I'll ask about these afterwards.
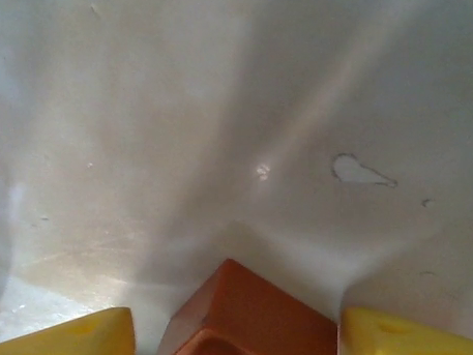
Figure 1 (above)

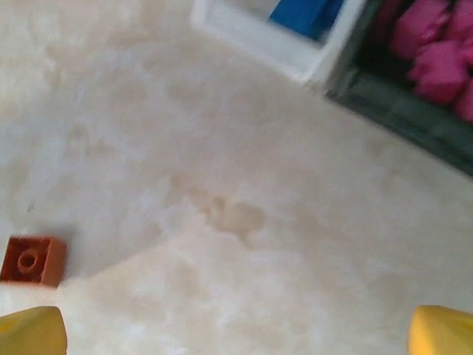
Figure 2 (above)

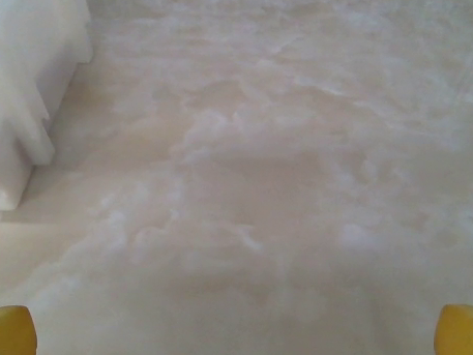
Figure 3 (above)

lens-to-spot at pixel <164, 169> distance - 8.5 inches
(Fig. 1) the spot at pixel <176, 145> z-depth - 3.1 inches
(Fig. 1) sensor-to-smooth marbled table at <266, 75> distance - 2.7 inches
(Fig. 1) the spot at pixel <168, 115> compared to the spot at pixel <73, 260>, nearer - The spot at pixel <168, 115>
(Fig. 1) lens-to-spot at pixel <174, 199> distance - 3.4 inches
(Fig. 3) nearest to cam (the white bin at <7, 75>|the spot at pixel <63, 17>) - The white bin at <7, 75>
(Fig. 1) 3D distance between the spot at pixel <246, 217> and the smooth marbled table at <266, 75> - 1.2 inches
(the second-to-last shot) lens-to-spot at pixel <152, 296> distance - 10.5 inches
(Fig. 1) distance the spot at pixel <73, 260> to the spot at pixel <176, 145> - 1.9 inches
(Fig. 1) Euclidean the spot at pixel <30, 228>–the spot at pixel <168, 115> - 2.1 inches
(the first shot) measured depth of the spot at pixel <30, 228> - 4.0 inches
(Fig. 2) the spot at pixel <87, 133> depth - 12.7 inches
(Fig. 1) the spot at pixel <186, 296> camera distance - 4.0 inches
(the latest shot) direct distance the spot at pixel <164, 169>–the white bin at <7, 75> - 3.3 inches
